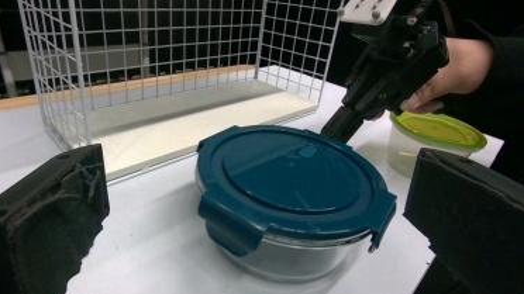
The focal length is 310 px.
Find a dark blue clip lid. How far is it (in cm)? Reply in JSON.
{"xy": [292, 189], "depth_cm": 21.6}
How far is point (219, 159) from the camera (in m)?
0.243
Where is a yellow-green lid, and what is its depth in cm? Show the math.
Location: (431, 135)
Edge pixels: (393, 123), (485, 137)
Apparent size = √((485 − 393)² + (137 − 123)²) = 93 px
Physical size ≈ 10.4 cm
Depth = focal length × physical size / apparent size = 310 × 10.4 / 93 = 34.7 cm
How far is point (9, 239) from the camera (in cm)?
5.5
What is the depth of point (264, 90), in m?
0.573
